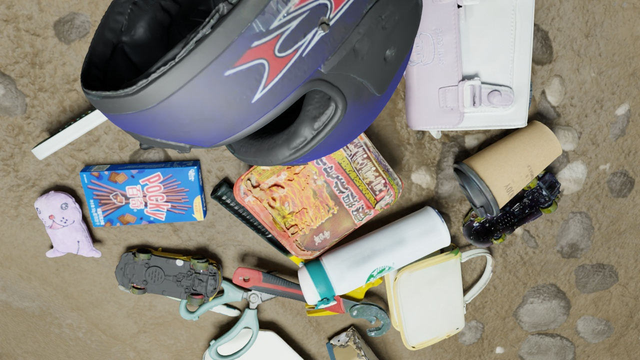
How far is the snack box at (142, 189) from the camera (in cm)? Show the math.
Edge pixels: (84, 195), (203, 188)
True span parallel to the image plane ≈ 16.7 cm
Span in the image = √((203 − 84)² + (195 − 188)²) = 119 px
Focal length ≈ 460 px
Depth = focal length × true span ÷ span in the image = 460 × 16.7 ÷ 119 = 64.6 cm
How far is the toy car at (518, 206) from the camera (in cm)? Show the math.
Edge pixels: (463, 235), (560, 186)
True span parallel to the image plane ≈ 16.4 cm
Span in the image = √((560 − 463)² + (235 − 186)²) = 109 px
Depth = focal length × true span ÷ span in the image = 460 × 16.4 ÷ 109 = 69.2 cm
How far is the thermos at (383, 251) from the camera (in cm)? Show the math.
Edge pixels: (302, 292), (444, 220)
True span parallel to the image plane ≈ 23.1 cm
Span in the image = √((444 − 302)² + (292 − 220)²) = 159 px
Depth = focal length × true span ÷ span in the image = 460 × 23.1 ÷ 159 = 66.8 cm
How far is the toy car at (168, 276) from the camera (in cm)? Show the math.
Edge pixels: (116, 266), (220, 286)
True span parallel to the image plane ≈ 15.9 cm
Span in the image = √((220 − 116)² + (286 − 266)²) = 106 px
Depth = focal length × true span ÷ span in the image = 460 × 15.9 ÷ 106 = 69.0 cm
